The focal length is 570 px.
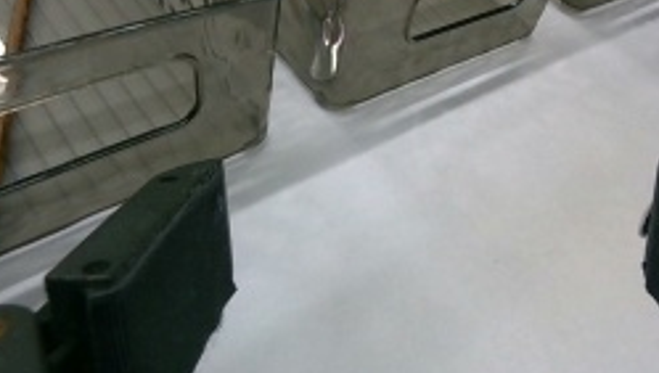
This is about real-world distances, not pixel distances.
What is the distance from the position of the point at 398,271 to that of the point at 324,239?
0.099ft

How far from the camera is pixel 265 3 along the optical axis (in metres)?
0.183

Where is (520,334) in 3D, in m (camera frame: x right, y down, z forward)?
(0.069, 0.054, 0.204)

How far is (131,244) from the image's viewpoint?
2.88 inches

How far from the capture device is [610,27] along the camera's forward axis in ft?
1.126

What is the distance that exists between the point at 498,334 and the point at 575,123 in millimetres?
133

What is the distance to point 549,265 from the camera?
0.224 metres

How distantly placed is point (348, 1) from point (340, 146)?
0.210ft

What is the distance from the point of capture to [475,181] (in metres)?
0.247

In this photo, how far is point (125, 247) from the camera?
2.87 inches

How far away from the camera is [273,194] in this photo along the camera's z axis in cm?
22.9

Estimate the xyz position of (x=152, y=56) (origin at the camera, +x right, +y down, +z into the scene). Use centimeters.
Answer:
(-5.2, -3.8, 17.3)

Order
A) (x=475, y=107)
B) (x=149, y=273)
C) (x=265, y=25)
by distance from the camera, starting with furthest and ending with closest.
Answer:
(x=475, y=107) > (x=265, y=25) > (x=149, y=273)

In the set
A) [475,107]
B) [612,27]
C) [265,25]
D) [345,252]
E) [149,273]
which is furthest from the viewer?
[612,27]

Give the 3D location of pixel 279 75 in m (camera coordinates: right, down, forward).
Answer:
(-0.023, -0.052, 0.270)

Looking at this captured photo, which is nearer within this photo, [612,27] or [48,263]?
[48,263]

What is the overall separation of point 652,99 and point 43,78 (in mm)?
297

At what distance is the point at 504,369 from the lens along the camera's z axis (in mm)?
195

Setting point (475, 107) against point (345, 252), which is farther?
point (475, 107)

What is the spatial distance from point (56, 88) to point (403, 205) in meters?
0.131

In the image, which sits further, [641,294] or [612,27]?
[612,27]

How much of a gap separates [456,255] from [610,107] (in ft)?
0.470

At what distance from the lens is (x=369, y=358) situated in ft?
0.630
